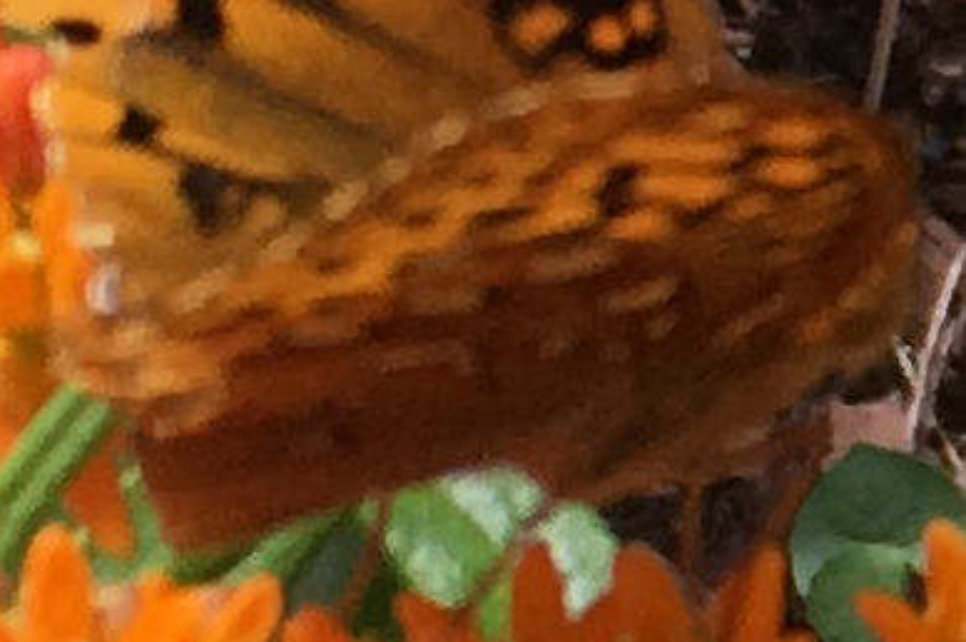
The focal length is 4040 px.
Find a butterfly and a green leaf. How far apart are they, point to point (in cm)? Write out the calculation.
Butterfly: at (349, 23), depth ≈ 15.5 cm
Green leaf: at (486, 536), depth ≈ 19.5 cm
Difference across the image ≈ 2.6 cm
Depth difference = 19.5 − 15.5 = 4.0 cm
Total distance = √(difference across the image² + depth difference²) = √(2.6² + 4.0²) = 4.8 cm
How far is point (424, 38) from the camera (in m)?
0.16
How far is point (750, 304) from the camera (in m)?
0.15
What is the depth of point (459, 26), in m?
0.16
